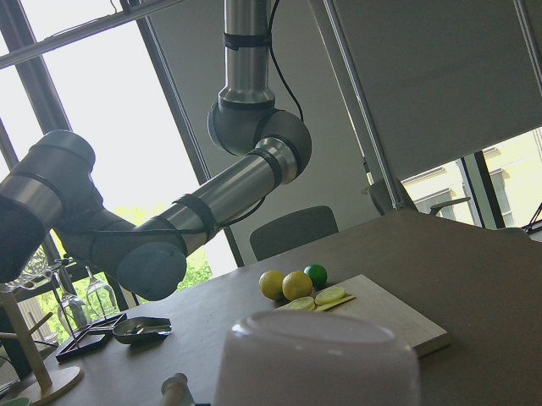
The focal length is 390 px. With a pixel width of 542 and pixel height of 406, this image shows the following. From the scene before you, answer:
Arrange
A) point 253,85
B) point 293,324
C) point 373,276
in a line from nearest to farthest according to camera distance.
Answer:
1. point 293,324
2. point 253,85
3. point 373,276

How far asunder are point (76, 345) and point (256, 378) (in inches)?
47.34

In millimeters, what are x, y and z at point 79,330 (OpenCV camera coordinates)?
(-571, 372, 1168)

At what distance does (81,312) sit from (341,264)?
2.577 feet

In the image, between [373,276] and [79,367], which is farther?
[79,367]

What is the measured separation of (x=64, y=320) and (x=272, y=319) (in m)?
1.223

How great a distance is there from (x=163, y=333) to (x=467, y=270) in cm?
69.0

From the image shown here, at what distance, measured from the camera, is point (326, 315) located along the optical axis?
0.348ft

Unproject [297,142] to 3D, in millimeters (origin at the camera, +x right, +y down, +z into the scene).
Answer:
(45, -107, 668)

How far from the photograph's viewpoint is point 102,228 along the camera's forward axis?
1.595 feet

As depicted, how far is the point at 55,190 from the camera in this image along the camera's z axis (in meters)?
0.456

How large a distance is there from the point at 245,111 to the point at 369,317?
416 millimetres

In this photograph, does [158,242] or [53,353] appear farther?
[53,353]

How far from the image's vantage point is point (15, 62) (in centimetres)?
130.9

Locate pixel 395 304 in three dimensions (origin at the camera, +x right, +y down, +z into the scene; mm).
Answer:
(205, 163, 649)

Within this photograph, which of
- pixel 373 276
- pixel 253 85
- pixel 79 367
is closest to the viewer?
pixel 253 85

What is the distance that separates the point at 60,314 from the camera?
110.8cm

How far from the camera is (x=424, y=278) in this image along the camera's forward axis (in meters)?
0.738

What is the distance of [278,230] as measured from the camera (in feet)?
6.320

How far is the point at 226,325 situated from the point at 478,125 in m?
2.377

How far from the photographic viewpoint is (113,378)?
0.823 m

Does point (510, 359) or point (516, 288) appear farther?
point (516, 288)

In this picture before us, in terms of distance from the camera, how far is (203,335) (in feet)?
2.855
